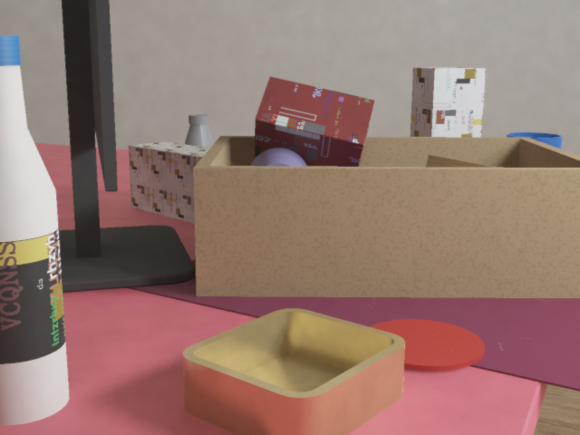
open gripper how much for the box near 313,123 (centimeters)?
8.3cm

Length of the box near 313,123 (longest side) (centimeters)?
12.3cm

